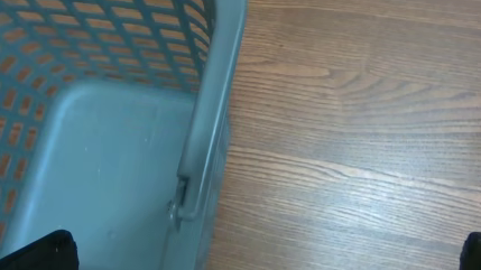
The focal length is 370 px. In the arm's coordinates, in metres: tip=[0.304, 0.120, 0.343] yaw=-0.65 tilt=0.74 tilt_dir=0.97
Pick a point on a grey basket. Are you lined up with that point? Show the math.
Grey basket: at (74, 17)
Going straight down, the gripper lands at: (275, 233)
Error right in the picture ≈ -0.174 m
Error up in the picture ≈ 0.181 m
Picture right, in the arm's axes = (cos(yaw), sin(yaw)) = (cos(-0.65), sin(-0.65)) = (0.796, -0.605)
Picture up, in the arm's axes = (-sin(yaw), cos(yaw)) = (0.605, 0.796)
Move = error right * picture right + error up * picture up = -0.174 * (0.796, -0.605) + 0.181 * (0.605, 0.796) = (-0.029, 0.249) m
New position = tip + move = (0.304, 0.120) + (-0.029, 0.249) = (0.275, 0.369) m
Length of the move = sqrt((-0.029)^2 + 0.249^2) = 0.251 m
Lined up (within 0.02 m)? 0.251 >= 0.02, so no
